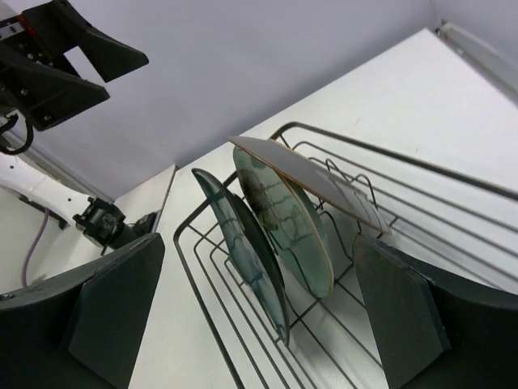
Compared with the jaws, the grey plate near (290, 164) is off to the right.
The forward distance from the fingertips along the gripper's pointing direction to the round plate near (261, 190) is 162 millimeters.
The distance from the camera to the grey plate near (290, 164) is 282 millimeters.
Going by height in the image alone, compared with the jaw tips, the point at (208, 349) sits lower.
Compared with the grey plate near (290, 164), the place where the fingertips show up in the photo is lower.
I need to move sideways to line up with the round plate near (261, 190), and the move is 5 millimeters right.
